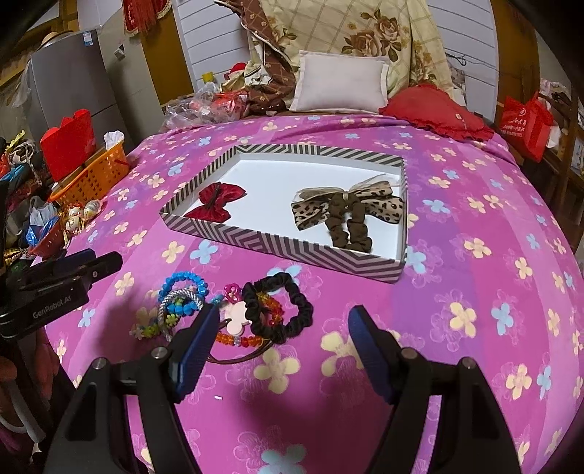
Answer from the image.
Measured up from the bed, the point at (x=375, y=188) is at 4 centimetres.
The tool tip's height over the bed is 7 centimetres.
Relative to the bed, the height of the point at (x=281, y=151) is 2 centimetres.
